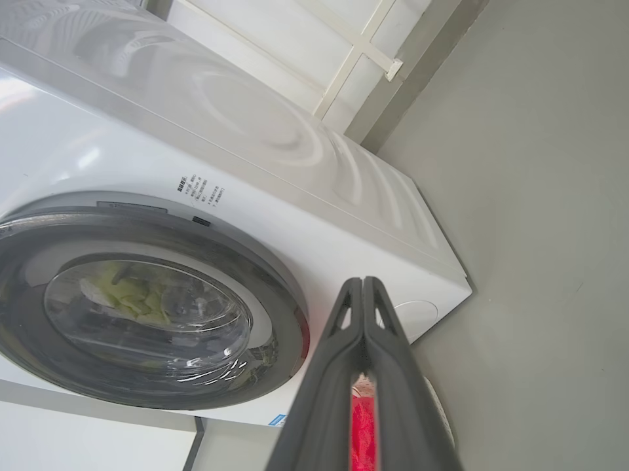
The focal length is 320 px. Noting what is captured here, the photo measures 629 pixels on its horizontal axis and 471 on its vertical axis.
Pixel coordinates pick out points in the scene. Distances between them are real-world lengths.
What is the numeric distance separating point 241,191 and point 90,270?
0.757 feet

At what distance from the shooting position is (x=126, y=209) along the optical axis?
364 millimetres

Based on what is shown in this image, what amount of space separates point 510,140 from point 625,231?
0.948 ft

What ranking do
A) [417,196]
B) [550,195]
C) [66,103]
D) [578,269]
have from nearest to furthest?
[66,103]
[578,269]
[550,195]
[417,196]

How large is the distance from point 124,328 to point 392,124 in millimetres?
865

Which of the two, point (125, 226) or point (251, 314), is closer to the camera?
point (125, 226)

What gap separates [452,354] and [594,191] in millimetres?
320

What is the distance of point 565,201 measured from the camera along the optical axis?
423 millimetres

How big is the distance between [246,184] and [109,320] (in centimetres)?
34.2

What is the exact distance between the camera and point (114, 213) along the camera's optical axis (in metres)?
0.357

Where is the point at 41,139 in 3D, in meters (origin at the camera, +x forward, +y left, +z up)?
(0.343, 0.272, 0.097)

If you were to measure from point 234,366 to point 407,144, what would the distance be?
2.351 ft

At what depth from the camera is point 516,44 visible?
0.652m

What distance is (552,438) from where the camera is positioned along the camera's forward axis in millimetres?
331

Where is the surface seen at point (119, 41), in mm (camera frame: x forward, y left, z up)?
(458, 264, 265)

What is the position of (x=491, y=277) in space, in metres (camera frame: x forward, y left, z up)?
(0.493, -0.288, -0.069)

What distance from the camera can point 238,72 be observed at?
64.0cm

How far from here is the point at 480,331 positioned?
1.559 ft

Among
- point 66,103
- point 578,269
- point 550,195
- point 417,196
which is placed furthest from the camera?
point 417,196

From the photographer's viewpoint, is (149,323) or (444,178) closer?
(149,323)

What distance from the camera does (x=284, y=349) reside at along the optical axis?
50.2cm

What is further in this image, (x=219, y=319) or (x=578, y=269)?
(x=219, y=319)

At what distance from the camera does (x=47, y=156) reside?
0.353m
